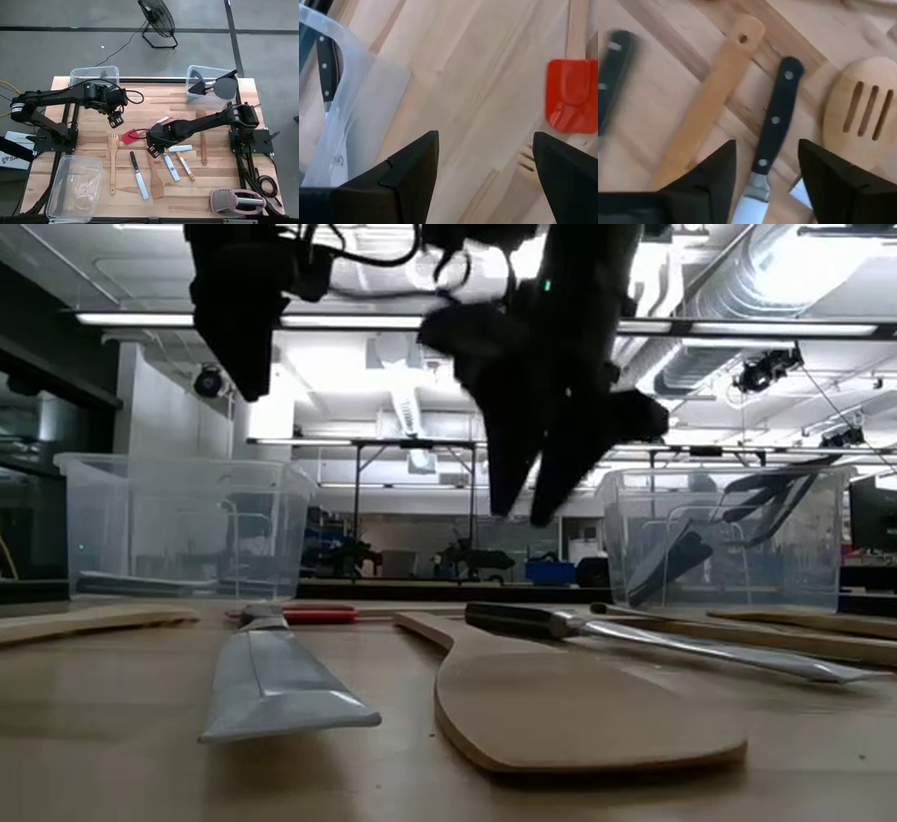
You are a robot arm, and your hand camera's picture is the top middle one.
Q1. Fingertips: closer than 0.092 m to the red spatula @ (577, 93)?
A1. no

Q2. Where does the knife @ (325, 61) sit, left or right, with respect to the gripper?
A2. left

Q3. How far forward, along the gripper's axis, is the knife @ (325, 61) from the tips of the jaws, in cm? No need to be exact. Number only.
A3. 21

